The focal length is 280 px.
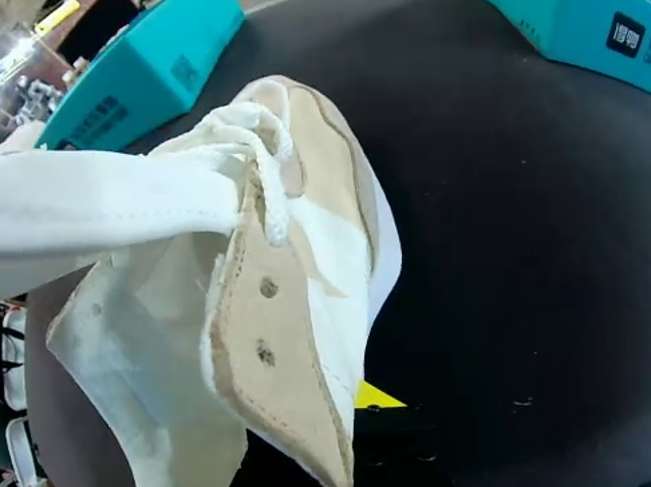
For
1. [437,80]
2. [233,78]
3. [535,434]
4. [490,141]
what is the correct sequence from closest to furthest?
[535,434] < [490,141] < [437,80] < [233,78]

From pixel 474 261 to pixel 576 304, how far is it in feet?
0.237

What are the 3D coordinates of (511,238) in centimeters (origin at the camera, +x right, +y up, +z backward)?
(10.8, 0.5, -14.0)

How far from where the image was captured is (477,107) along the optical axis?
17.9cm

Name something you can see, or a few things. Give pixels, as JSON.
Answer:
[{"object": "shoe", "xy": [231, 293]}]

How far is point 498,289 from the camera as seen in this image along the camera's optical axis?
133mm

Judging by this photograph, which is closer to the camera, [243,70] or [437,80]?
[437,80]

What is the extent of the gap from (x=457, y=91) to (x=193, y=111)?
0.289m

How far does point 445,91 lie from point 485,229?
0.127 meters

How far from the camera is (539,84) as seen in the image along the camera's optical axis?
172 mm

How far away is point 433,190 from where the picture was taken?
0.165 meters

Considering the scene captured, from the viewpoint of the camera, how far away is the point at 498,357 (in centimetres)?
12.0

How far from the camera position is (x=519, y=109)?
6.64 inches

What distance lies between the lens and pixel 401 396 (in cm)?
12.9

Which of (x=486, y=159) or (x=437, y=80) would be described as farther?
(x=437, y=80)

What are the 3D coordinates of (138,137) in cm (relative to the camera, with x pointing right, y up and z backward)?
(-26.9, 16.1, -32.2)

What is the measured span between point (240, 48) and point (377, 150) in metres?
0.315

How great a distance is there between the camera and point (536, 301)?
0.123 metres
